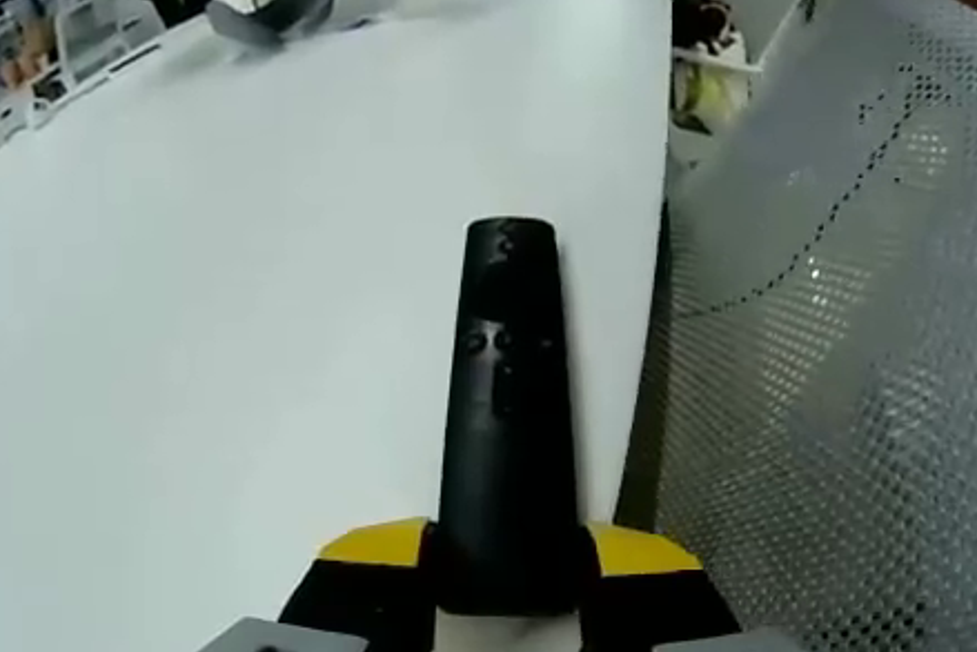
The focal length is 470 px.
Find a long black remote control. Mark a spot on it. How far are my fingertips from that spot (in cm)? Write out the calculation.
Where the fingertips would meet: pixel (505, 469), depth: about 12.4 cm
Long black remote control: pixel (506, 539), depth: about 10.5 cm
Forward = object depth - fingertip depth = 10.5 - 12.4 = -1.9 cm
Right of the fingertips: about 0.1 cm
Down from the fingertips: about 1.2 cm
Total distance = sqrt(forward^2 + right^2 + down^2) = sqrt((-1.9)^2 + 0.1^2 + 1.2^2) = 2.2 cm
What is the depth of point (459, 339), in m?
0.146
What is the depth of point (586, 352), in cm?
17.1
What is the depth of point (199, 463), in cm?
13.5
